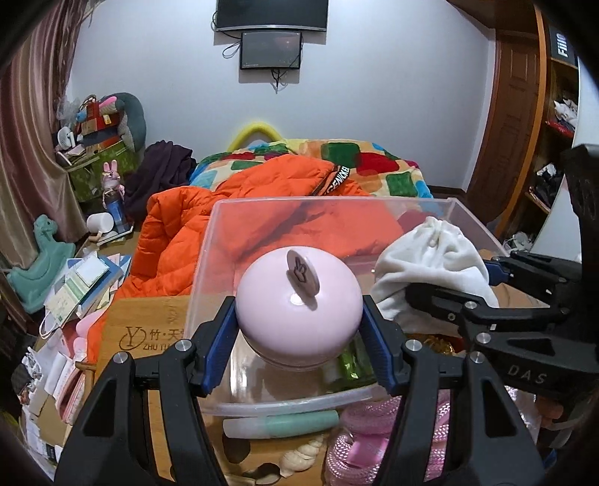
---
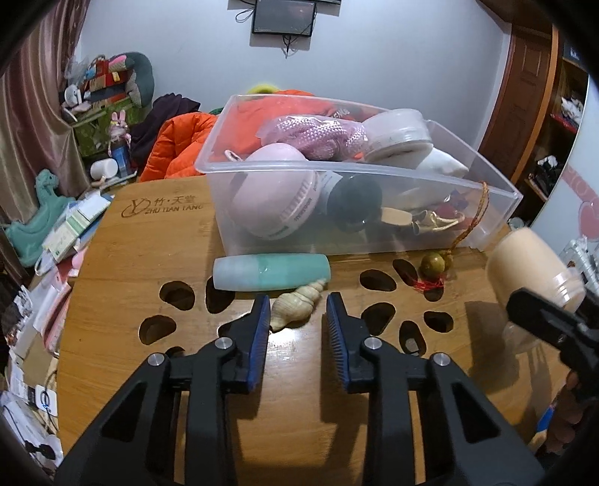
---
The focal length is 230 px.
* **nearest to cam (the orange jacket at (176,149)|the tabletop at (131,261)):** tabletop
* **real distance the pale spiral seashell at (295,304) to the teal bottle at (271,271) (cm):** 2.5
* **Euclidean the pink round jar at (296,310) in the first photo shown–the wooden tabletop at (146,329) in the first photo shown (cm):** 16.4
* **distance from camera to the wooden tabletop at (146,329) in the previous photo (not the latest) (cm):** 16.2
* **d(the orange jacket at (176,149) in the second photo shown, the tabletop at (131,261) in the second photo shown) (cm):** 29.5
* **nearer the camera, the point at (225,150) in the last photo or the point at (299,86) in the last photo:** point at (225,150) in the last photo
